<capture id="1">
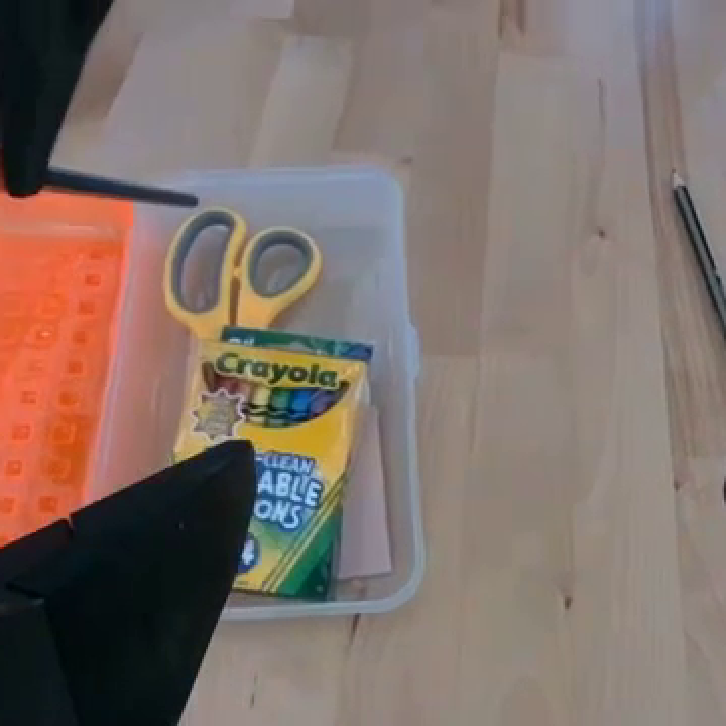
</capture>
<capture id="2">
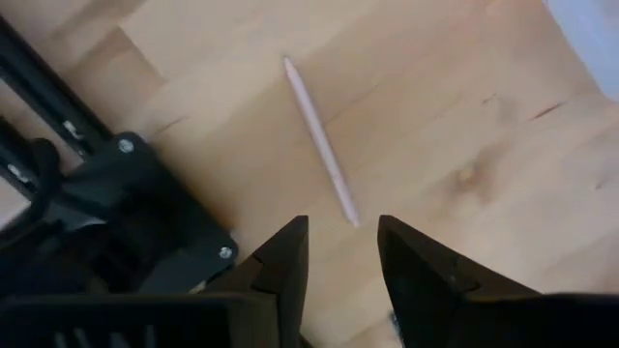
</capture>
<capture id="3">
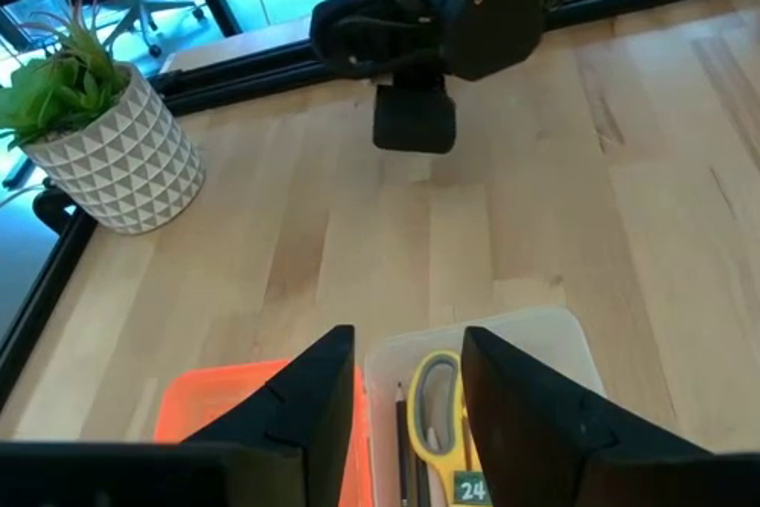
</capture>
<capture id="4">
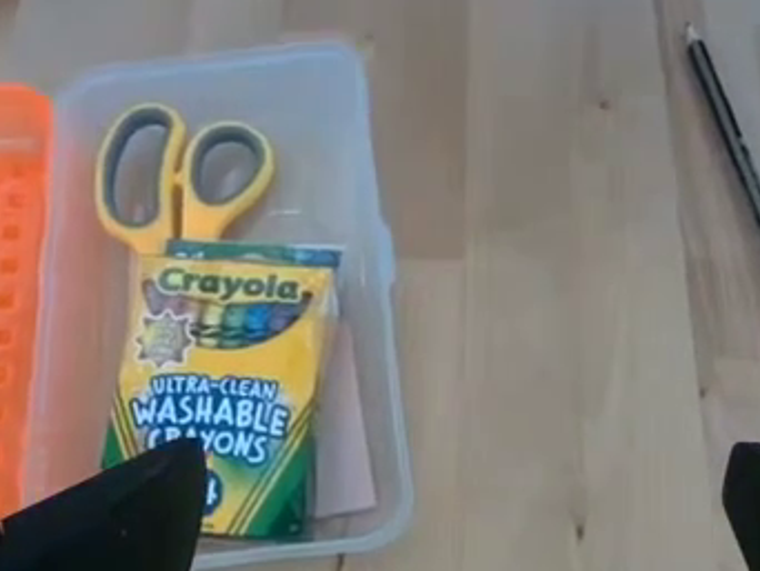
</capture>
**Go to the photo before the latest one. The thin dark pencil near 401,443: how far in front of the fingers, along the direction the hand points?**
~15 centimeters

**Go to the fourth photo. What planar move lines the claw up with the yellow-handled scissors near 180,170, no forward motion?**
Left: 11 centimeters and up: 3 centimeters

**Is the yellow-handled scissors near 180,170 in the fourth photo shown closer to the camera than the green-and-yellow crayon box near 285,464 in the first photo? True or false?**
False

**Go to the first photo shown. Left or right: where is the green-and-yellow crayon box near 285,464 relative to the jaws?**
Left

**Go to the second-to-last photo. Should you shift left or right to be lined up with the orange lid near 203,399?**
Left

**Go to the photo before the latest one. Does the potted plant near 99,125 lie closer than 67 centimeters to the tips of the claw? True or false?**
True

